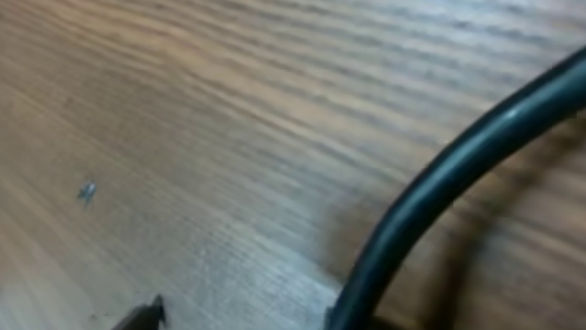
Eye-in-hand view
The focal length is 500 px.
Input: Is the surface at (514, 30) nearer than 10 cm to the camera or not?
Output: yes
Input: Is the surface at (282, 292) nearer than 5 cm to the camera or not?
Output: no
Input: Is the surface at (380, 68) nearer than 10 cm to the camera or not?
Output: yes
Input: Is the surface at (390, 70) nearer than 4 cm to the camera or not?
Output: no
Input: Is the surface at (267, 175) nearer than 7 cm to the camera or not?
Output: no
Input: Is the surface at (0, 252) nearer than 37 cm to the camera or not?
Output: yes
